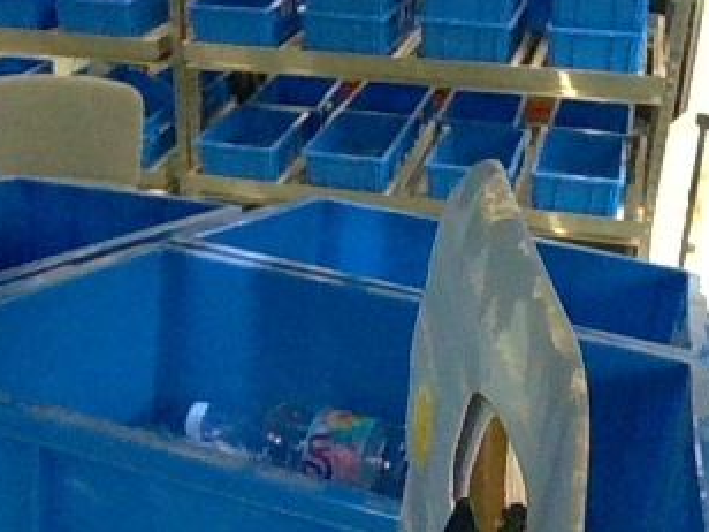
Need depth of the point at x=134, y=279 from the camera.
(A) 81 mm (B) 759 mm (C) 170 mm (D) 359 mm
(B)

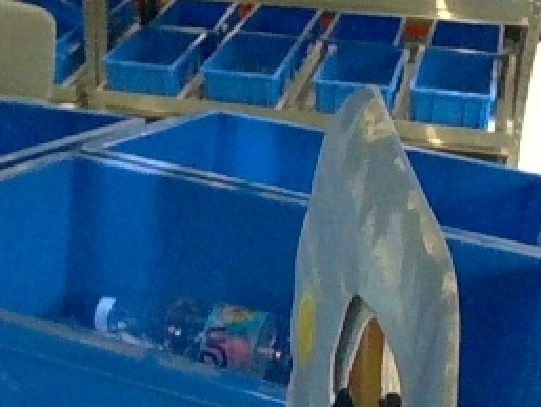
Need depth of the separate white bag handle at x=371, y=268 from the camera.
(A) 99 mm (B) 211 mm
(A)

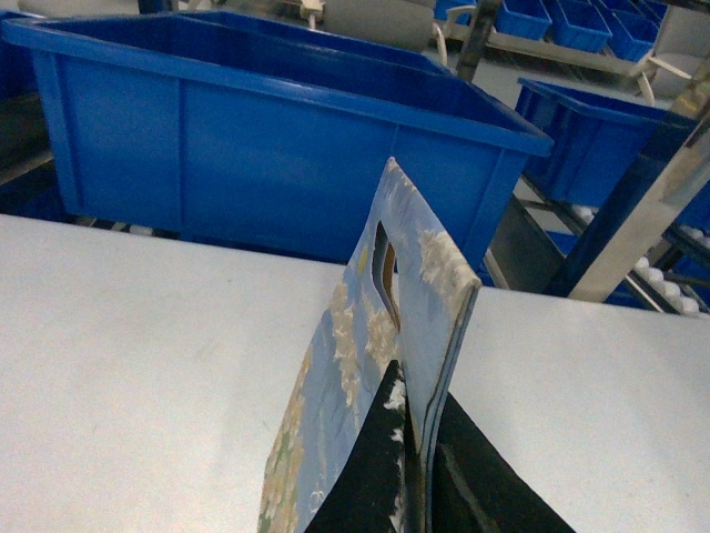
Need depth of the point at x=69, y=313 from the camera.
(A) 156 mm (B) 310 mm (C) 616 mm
(B)

